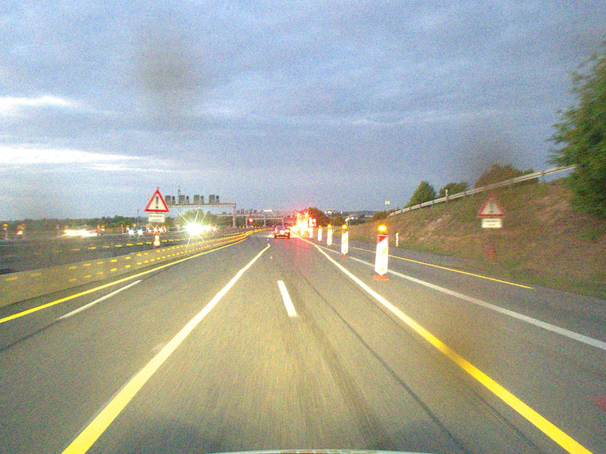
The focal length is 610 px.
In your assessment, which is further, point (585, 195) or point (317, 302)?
point (585, 195)

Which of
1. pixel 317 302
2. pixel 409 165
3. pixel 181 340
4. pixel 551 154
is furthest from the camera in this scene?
pixel 551 154

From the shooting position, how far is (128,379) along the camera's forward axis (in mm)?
6015

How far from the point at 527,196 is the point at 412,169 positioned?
20.9 meters

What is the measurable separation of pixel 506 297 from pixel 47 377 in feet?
33.2

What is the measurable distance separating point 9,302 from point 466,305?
28.0 feet

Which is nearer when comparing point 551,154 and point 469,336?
point 469,336

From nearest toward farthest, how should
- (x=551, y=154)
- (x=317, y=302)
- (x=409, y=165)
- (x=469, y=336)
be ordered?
(x=469, y=336), (x=317, y=302), (x=409, y=165), (x=551, y=154)

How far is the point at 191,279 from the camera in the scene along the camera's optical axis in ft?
54.9

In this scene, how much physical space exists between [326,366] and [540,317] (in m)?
5.45

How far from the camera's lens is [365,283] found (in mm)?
16165

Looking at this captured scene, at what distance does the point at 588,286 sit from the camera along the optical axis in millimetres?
16288

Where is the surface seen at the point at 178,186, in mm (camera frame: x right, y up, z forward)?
(-5609, 1740, 27370)

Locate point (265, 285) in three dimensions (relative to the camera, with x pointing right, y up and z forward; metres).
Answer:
(-0.93, -1.39, 15.14)

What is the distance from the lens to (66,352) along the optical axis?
23.7 ft

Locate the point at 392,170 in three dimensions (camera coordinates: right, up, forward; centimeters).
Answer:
(264, 161, 1807)

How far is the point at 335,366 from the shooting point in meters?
6.61

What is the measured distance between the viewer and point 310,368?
650 cm

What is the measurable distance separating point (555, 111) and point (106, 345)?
23506 mm

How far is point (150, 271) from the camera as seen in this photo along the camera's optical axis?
1948 cm

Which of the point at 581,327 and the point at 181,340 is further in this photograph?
the point at 581,327

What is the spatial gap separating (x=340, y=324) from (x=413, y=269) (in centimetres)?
1240

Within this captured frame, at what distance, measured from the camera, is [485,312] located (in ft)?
35.7
